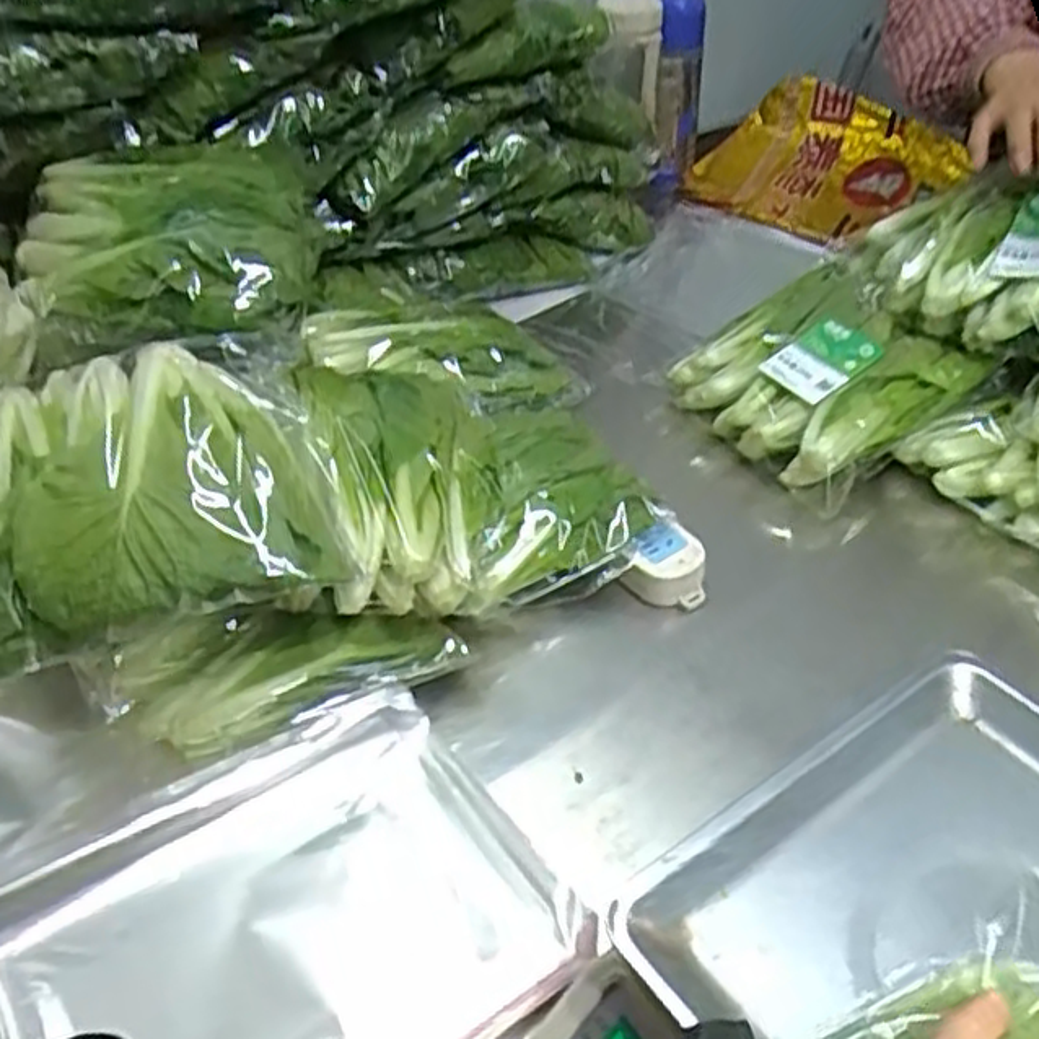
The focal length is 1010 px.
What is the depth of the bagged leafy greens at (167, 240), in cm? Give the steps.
Endpoints: (14, 259), (320, 229)
Real size ≈ 21.3 cm
Size in pixels = √((320 − 14)² + (259 − 229)²) = 307 px
Distance = focal length × real size / size in pixels = 1010 × 21.3 / 307 = 70.1 cm
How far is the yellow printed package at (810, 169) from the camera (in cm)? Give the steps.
Endpoints: (683, 193), (971, 166)
Real size ≈ 32.6 cm
Size in pixels = √((971 − 683)² + (193 − 166)²) = 289 px
Distance = focal length × real size / size in pixels = 1010 × 32.6 / 289 = 113.9 cm
